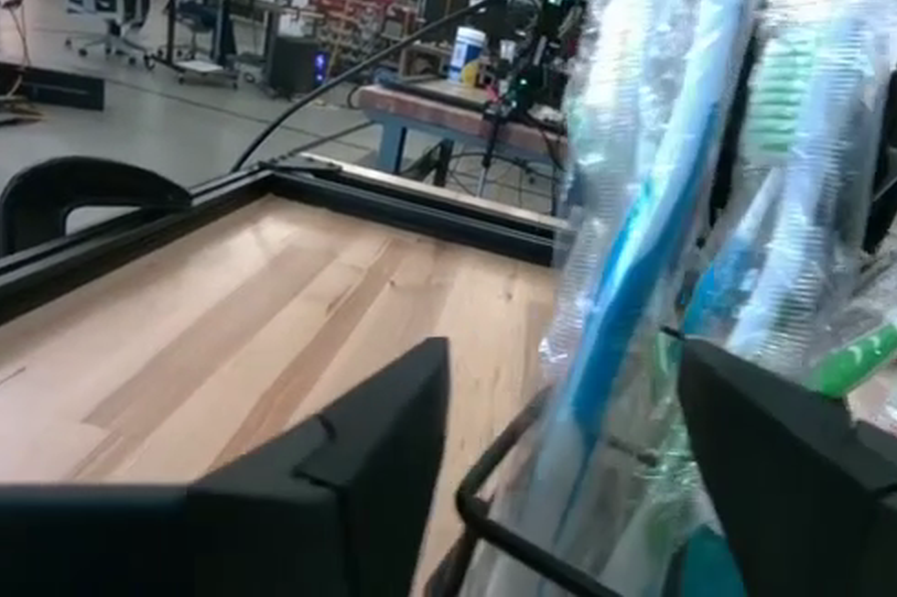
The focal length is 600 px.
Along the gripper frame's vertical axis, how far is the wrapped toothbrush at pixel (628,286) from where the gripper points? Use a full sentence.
To line the gripper up with the wrapped toothbrush at pixel (628,286) in its own frame, it must move 2.0 centimeters up.
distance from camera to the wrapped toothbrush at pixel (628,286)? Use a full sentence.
Measured from the camera, the wrapped toothbrush at pixel (628,286) is 9.7 centimeters away.
